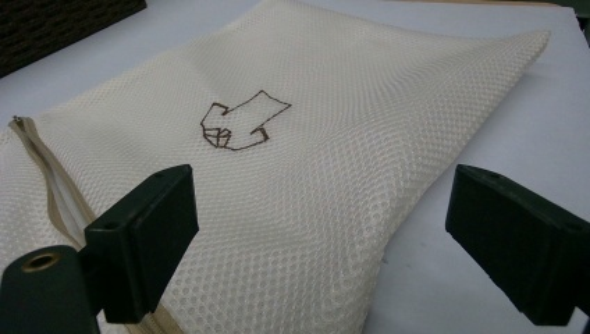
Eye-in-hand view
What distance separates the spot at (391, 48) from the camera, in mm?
Roughly 266 mm.
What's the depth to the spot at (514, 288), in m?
Roughly 0.072 m.
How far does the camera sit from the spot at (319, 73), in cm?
Roughly 25.2 cm.
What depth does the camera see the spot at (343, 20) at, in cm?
Roughly 30.9 cm.
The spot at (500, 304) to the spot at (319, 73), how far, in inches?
Roughly 7.8 in.
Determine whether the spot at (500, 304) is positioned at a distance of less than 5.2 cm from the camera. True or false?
False.
